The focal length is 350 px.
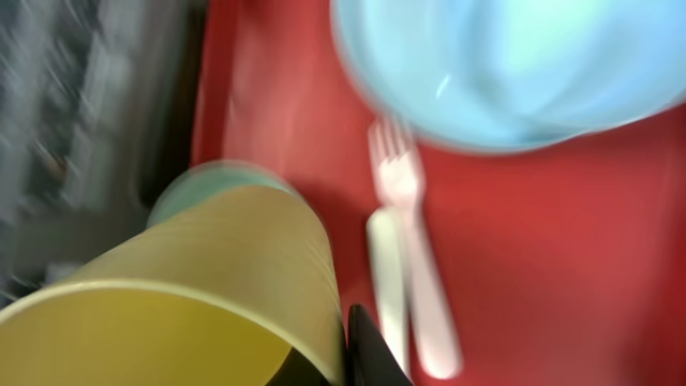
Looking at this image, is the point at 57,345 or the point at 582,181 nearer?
the point at 57,345

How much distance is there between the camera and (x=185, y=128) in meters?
0.26

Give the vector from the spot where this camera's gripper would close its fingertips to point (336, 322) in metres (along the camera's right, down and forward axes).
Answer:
(-0.001, -0.004, -0.014)

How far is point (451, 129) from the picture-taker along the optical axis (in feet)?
0.63

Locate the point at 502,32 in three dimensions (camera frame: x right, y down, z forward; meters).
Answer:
(0.091, -0.090, 0.194)

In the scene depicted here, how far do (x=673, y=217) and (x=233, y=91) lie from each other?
0.887ft

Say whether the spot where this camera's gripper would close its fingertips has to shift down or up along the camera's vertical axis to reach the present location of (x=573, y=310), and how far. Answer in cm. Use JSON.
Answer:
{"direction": "down", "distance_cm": 3.1}

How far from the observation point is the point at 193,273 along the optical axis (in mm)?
62

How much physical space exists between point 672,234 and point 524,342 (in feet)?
0.31

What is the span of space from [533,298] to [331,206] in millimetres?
131

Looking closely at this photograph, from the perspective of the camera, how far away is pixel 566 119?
179 mm

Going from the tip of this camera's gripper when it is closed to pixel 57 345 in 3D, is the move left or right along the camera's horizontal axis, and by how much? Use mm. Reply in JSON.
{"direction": "left", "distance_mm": 65}

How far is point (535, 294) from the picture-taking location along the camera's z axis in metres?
0.20

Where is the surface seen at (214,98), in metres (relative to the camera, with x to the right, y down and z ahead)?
(-0.087, -0.065, 0.241)

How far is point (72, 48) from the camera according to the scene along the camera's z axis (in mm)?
180

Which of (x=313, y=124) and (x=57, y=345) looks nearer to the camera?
(x=57, y=345)

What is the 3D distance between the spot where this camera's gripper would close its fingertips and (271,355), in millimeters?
31

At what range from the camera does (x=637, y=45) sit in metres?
0.17

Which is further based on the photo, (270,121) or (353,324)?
(270,121)

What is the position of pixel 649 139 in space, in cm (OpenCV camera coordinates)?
(16.2, -2.7, 18.0)

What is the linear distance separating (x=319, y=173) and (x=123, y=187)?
129mm

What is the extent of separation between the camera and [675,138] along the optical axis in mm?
178

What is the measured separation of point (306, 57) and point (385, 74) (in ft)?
0.19

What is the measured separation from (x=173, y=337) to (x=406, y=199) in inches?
5.64

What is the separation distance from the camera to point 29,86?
166 millimetres
